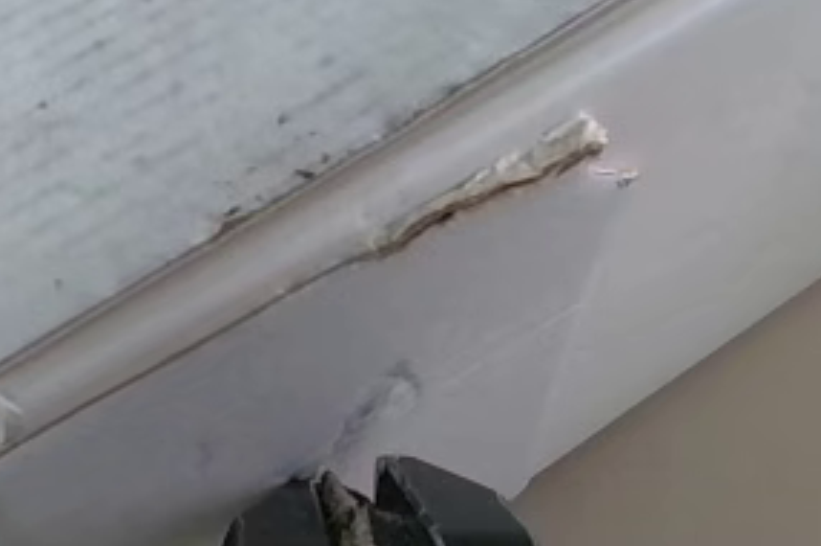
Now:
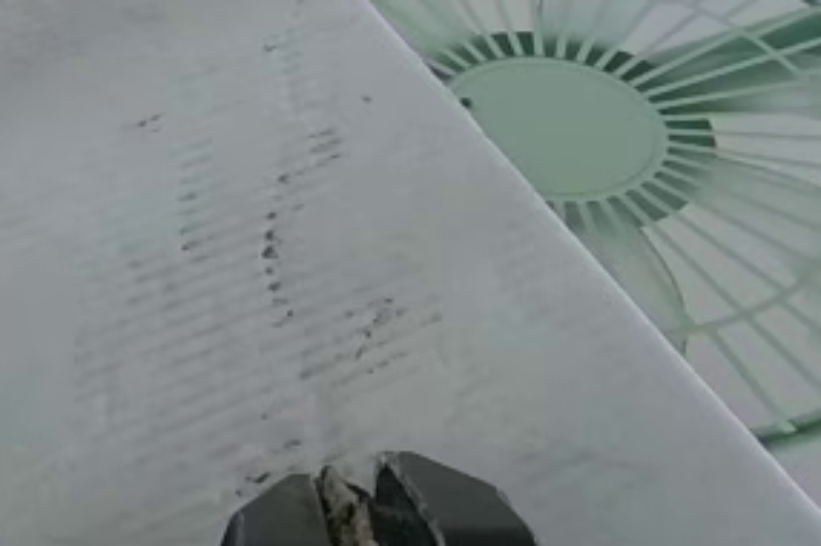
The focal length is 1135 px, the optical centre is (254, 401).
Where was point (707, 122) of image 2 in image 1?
out of view
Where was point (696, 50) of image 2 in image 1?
out of view
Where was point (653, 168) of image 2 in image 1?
out of view
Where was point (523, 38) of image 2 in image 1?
out of view
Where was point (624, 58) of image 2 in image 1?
out of view
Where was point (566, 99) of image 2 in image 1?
out of view
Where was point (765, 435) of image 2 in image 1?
out of view
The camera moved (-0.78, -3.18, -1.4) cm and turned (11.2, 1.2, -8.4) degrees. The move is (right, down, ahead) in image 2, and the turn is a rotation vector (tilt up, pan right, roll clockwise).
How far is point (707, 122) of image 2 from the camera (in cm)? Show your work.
Match in image 1: out of view, so can't triangulate
Depth ≈ 14.3 cm
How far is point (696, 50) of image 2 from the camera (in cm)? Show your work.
Match in image 1: out of view, so can't triangulate
Depth ≈ 15.3 cm
